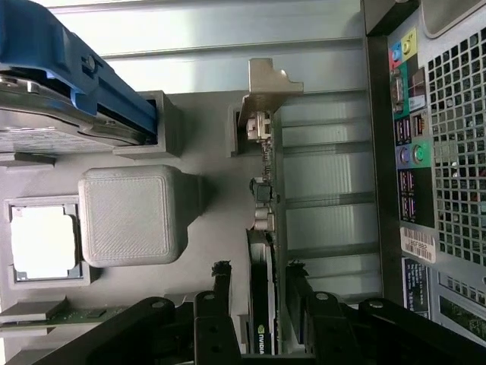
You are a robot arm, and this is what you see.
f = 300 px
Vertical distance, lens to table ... 22.6 centimeters.
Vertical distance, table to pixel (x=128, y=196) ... 14.2 centimeters.
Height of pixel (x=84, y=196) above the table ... 14.2 centimeters.
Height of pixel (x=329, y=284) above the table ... 0.0 centimeters.
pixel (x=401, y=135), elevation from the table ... 2.7 centimeters.
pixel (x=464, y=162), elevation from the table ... 7.8 centimeters.
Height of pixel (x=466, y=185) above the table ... 7.8 centimeters.
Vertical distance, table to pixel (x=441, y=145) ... 6.3 centimeters.
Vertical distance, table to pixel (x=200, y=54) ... 0.0 centimeters.
